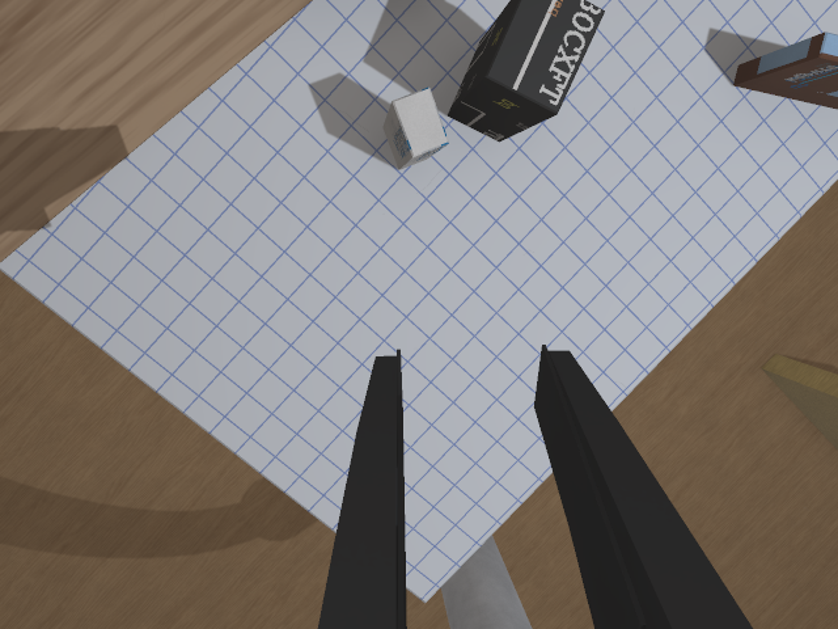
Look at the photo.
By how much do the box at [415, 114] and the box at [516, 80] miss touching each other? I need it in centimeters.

2.0

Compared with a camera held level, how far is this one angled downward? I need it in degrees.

78

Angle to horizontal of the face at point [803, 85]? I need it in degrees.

90

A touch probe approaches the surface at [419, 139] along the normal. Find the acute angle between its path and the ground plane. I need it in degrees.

90

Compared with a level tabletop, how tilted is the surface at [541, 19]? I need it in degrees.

0

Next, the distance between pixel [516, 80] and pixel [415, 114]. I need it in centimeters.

4.6

